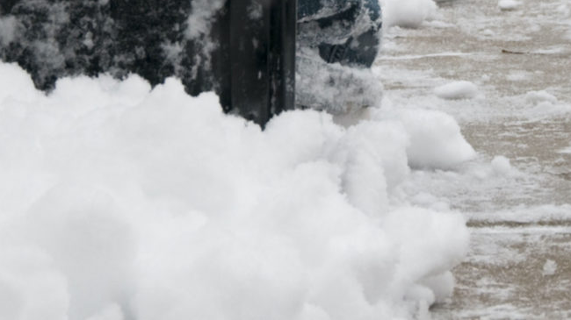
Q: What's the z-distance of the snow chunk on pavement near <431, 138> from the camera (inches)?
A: 55.5 inches
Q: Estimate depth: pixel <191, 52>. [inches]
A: 50.9 inches
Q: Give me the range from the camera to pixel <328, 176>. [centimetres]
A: 122.8 centimetres
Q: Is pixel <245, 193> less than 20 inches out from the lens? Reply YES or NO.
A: NO
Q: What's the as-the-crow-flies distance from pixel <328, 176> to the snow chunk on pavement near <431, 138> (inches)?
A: 8.3 inches
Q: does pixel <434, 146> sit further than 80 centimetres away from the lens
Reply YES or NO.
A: YES
